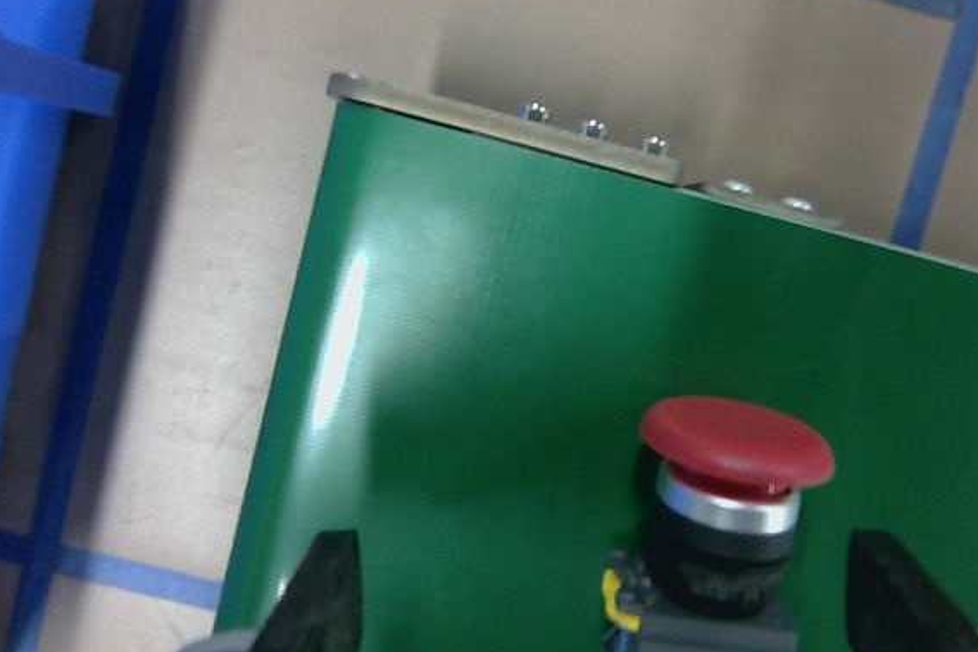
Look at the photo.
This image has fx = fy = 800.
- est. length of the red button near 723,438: 42 millimetres
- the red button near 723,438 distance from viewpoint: 168 millimetres
